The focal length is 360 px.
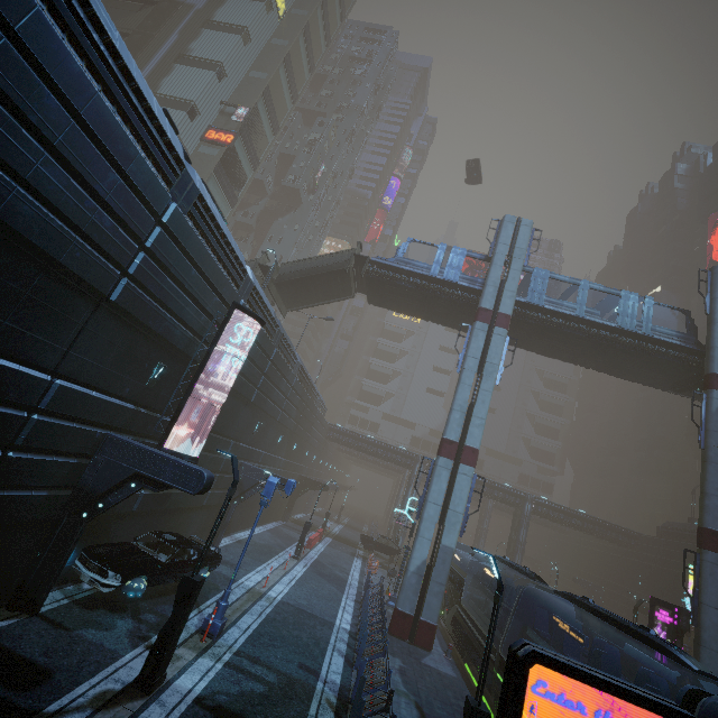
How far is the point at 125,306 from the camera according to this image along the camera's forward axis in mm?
10336

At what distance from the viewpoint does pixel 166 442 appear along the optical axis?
1464 cm

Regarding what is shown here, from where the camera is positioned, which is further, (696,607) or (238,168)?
(238,168)

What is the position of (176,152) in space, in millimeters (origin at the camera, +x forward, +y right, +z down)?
(10938, -5554, -6306)

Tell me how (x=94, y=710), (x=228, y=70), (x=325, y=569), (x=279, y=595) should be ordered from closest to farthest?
(x=94, y=710) < (x=279, y=595) < (x=325, y=569) < (x=228, y=70)

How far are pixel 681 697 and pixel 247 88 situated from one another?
2069 inches

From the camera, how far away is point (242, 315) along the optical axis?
669 inches

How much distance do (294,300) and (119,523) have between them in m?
20.0

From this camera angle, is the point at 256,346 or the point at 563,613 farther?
the point at 256,346

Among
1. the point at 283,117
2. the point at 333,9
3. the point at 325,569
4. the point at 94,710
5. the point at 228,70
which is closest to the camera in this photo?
the point at 94,710

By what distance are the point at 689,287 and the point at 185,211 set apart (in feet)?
300

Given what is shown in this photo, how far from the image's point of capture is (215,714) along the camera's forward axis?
28.6 ft

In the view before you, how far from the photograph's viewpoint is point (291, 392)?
90.9 feet

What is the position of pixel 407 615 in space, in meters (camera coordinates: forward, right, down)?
(17.92, 2.44, 12.80)

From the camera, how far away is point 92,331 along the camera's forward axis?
9820 mm

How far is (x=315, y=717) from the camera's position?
9.91 metres

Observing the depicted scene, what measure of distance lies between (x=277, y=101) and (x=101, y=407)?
46601 mm

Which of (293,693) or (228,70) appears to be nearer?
(293,693)

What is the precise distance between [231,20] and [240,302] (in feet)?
138

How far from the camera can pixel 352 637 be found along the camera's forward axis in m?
15.9

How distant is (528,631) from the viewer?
12.7 meters

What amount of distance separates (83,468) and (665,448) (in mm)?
78713

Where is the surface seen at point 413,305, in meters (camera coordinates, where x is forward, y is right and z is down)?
(28.48, 4.32, -4.23)
